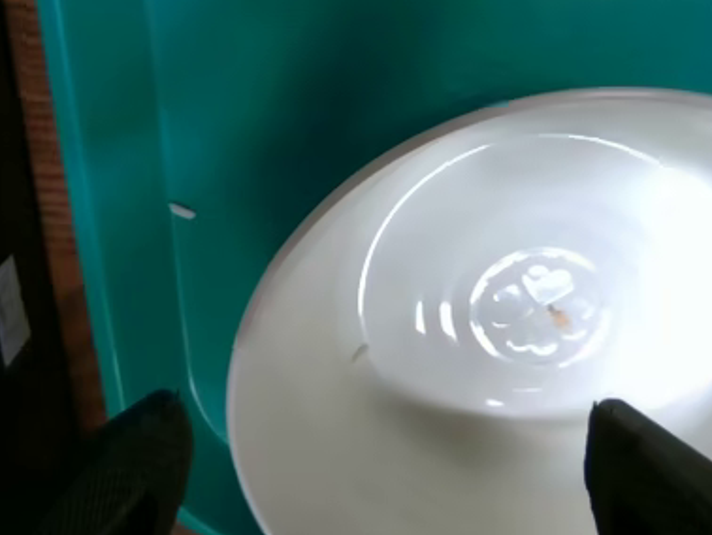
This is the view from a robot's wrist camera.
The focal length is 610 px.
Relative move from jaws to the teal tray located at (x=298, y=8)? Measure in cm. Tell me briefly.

Move 1.8 centimetres left, 5.4 centimetres up and 5.9 centimetres forward.

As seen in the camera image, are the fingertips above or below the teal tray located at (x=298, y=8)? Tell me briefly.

In the camera image, the fingertips are below the teal tray located at (x=298, y=8).

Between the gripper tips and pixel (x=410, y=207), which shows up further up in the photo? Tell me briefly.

Pixel (x=410, y=207) is further up in the photo.

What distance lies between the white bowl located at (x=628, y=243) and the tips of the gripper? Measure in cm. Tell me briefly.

Around 7.1 centimetres, I'd say.

